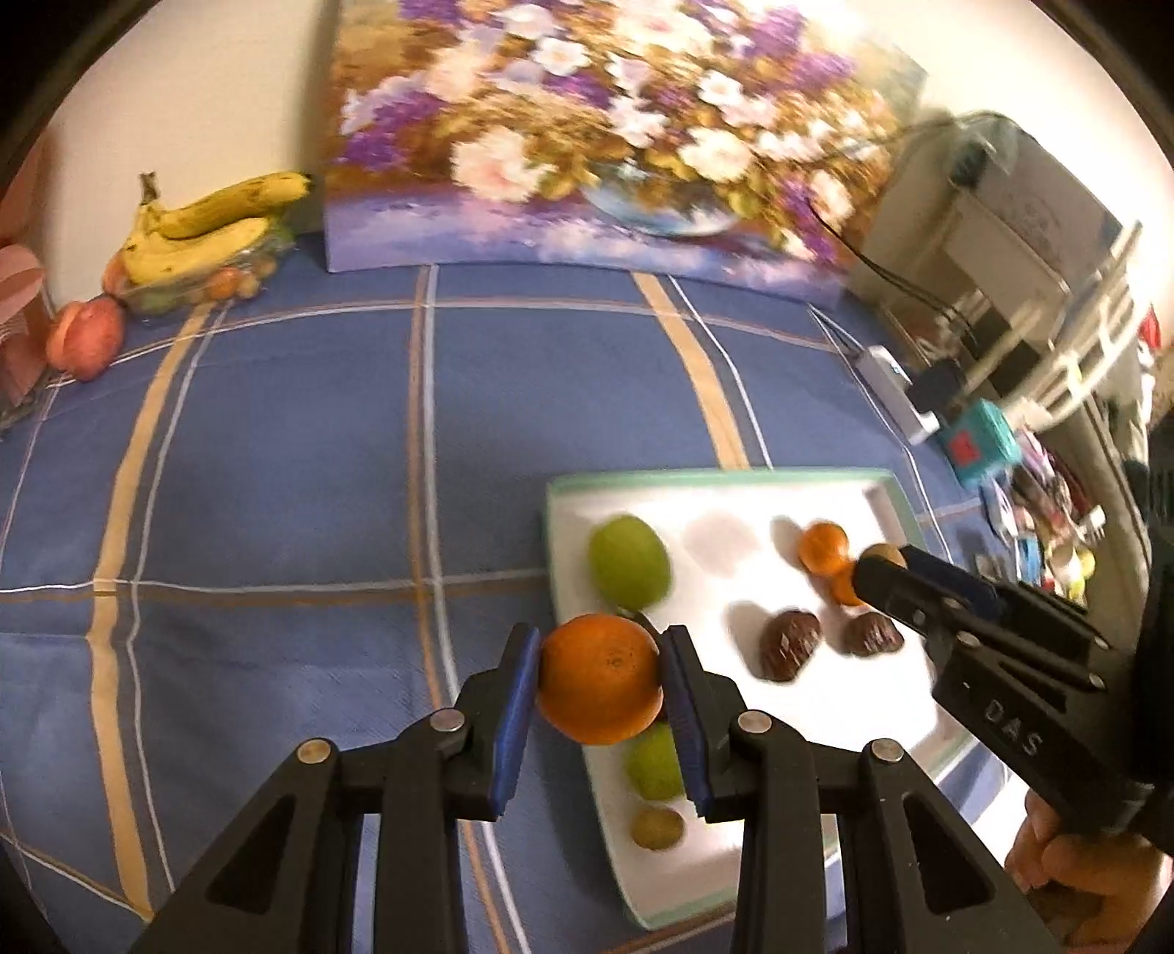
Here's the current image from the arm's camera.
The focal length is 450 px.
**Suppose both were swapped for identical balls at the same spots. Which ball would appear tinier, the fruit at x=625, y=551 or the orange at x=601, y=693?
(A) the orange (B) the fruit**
(B) the fruit

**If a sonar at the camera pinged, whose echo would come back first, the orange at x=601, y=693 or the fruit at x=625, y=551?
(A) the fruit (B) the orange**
(B) the orange

